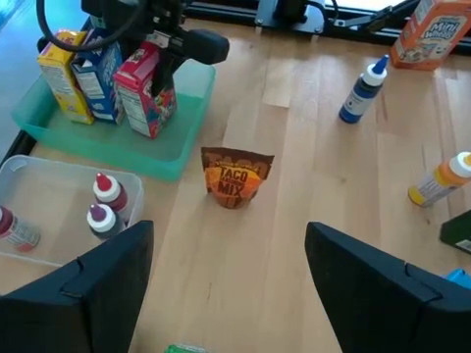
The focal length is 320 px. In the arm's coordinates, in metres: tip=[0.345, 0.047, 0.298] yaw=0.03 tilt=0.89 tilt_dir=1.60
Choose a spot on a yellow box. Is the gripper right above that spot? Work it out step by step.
Yellow box: pixel (64, 73)
Spot straight below the gripper: (208, 329)
Gap right in the picture ≈ -0.188 m
Gap up in the picture ≈ 0.294 m
Picture right, in the arm's axes = (cos(yaw), sin(yaw)) = (cos(0.03), sin(0.03)) = (1.000, 0.030)
Picture up, in the arm's axes = (-sin(yaw), cos(yaw)) = (-0.030, 1.000)
Move = gap right × picture right + gap up × picture up = -0.188 × (1.000, 0.030) + 0.294 × (-0.030, 1.000) = (-0.197, 0.288) m
Target = tip + move = (0.345, 0.047) + (-0.197, 0.288) = (0.148, 0.335) m
Distance to move = √((-0.197)² + 0.288²) = 0.349 m
Lined up (within 0.02 m)? 0.349 ≥ 0.02, so no
